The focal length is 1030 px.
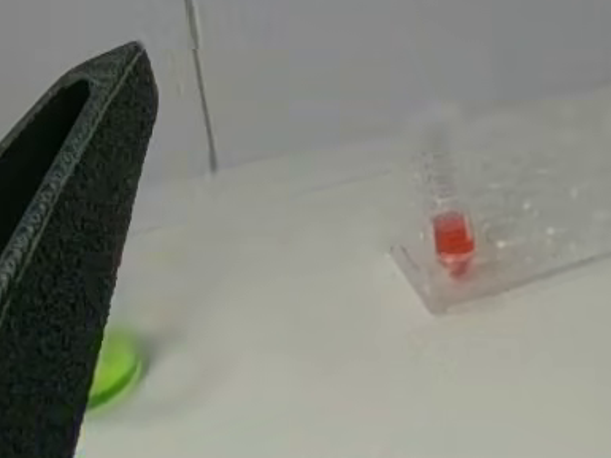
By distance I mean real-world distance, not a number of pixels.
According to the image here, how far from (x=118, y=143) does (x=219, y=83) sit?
0.710 metres

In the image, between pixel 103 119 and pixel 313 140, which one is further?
pixel 313 140

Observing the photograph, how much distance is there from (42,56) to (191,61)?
106mm

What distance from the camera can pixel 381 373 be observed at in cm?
61.5

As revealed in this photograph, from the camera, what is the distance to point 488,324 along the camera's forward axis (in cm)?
63.7

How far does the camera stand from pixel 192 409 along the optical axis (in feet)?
2.008

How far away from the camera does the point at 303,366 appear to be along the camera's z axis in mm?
627

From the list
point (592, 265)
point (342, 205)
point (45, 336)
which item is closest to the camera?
point (45, 336)

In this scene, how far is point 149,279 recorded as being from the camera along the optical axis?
719 mm

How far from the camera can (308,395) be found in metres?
0.609

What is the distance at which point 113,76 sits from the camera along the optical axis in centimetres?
11.7

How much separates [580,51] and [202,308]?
41.8 centimetres

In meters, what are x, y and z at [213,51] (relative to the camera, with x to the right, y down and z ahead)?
(-0.068, -0.137, 0.799)

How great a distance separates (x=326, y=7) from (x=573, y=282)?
29.9cm

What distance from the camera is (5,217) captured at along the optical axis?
101mm

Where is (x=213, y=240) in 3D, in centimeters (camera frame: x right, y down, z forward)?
(-6.1, 0.6, 75.0)

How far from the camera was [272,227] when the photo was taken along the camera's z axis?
753 mm

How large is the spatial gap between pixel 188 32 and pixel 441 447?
38.3cm

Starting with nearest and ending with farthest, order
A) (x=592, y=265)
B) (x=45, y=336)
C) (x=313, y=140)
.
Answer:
(x=45, y=336), (x=592, y=265), (x=313, y=140)

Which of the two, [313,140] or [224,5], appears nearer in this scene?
[224,5]

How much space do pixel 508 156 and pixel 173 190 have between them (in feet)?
0.852

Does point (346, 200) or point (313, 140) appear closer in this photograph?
point (346, 200)

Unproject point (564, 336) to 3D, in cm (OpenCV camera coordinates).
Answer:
(15.8, 6.6, 61.9)
